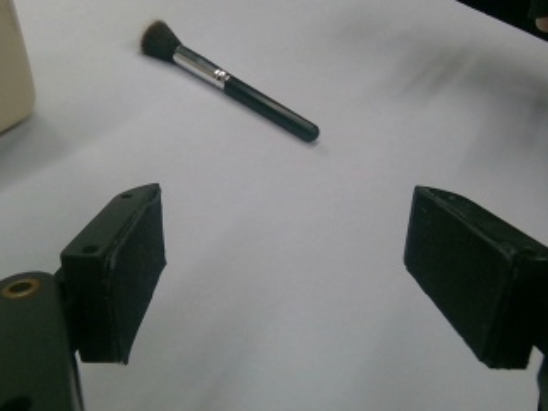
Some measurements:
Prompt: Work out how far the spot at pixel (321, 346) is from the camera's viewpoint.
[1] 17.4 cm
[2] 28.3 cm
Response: 1

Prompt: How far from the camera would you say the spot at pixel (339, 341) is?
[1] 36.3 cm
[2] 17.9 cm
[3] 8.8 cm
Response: 2

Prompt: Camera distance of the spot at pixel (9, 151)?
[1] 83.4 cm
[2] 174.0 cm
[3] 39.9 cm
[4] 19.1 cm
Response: 4

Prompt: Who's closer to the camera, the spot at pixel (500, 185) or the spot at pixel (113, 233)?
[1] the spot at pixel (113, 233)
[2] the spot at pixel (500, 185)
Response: 1

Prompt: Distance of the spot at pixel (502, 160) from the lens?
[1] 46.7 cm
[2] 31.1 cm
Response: 2

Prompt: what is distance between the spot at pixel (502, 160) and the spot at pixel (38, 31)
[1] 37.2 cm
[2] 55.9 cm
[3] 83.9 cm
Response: 1

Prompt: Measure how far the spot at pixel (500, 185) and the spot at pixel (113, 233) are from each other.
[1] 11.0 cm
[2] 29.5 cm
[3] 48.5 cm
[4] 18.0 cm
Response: 2

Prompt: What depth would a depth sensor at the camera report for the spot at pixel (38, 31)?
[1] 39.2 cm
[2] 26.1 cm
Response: 2

